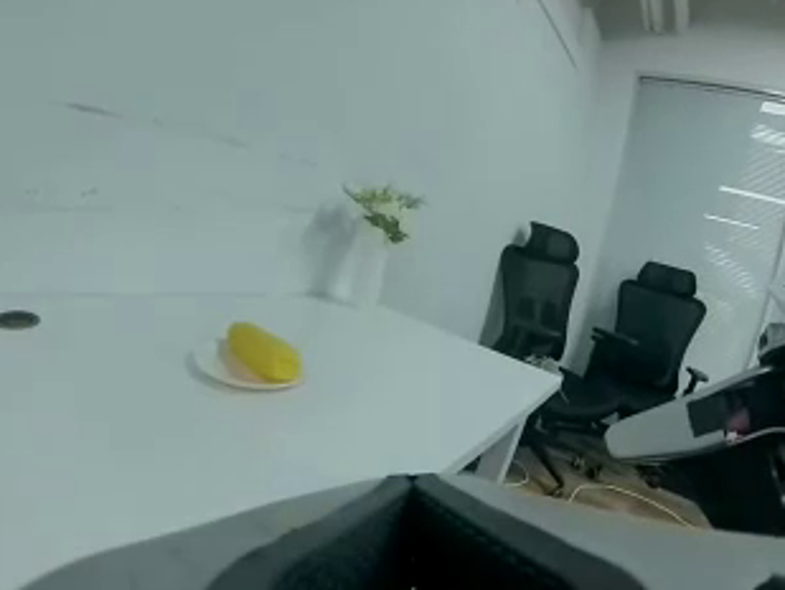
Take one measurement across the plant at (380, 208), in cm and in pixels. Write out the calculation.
Actual size ≈ 14.7 cm
Endpoints: (347, 193), (402, 218)
Size in pixels = √((402 - 347)² + (218 - 193)²) = 60 px
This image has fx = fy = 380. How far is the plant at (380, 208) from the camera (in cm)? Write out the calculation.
Distance from the camera = focal length · actual size / size in pixels = 380 · 14.7 / 60 = 93.1 cm
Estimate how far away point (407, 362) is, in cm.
67.5
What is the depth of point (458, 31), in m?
1.160
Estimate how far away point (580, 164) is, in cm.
254.8
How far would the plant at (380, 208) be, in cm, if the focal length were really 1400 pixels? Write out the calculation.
Distance from the camera = focal length · actual size / size in pixels = 1400 · 14.7 / 60 = 343.0 cm
